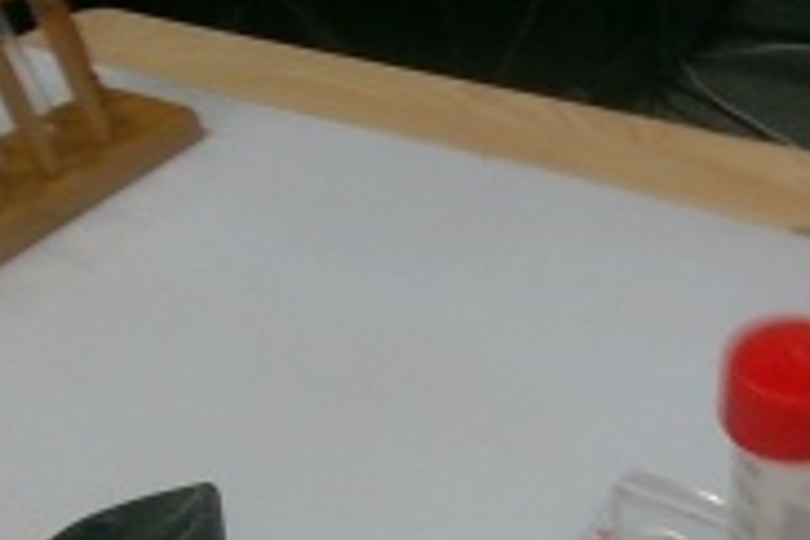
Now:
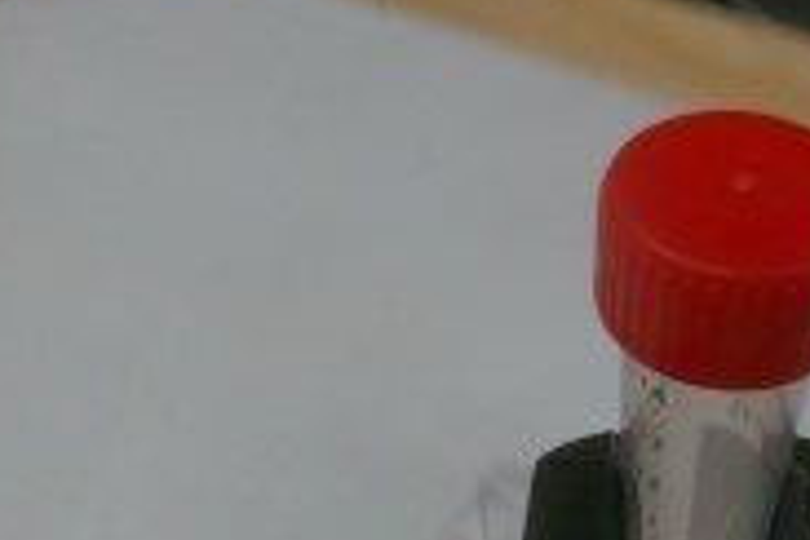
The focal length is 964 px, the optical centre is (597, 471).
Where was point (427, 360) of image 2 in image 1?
[544, 435]
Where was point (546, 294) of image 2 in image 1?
[642, 378]
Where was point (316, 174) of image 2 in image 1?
[441, 292]
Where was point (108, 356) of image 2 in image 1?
[279, 442]
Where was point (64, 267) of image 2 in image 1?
[239, 375]
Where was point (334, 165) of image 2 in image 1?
[455, 285]
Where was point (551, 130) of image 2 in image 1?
[636, 247]
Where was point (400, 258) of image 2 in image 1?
[516, 355]
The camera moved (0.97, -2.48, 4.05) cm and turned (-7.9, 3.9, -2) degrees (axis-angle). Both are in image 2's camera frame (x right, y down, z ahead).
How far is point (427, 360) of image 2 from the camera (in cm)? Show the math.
Match in image 1: (544, 435)
Lens distortion: small
Without the rotation = (544, 435) rotated by (7.9, -3.9, 2) degrees = (480, 297)
Parallax in y = 297 - 360 = -63 px
Pixels from centre = 297 - 471 = -174 px
Depth = (focal length * move down - pixels from centre * move ahead) / parallax = (964 * (-2.48) - (-174) * 4.05) / (-63) = (-2390.72 - (-704.7)) / (-63) = -1686.02 / (-63) = 26.8 cm
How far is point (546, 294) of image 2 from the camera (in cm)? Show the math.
Match in image 1: (642, 378)
Lens distortion: small
Without the rotation = (642, 378) rotated by (7.9, -3.9, 2) degrees = (582, 242)
Parallax in y = 242 - 294 = -52 px
Pixels from centre = 242 - 471 = -229 px
Depth = (focal length * move down - pixels from centre * move ahead) / parallax = (964 * (-2.48) - (-229) * 4.05) / (-52) = (-2390.72 - (-927.45)) / (-52) = -1463.27 / (-52) = 28.1 cm
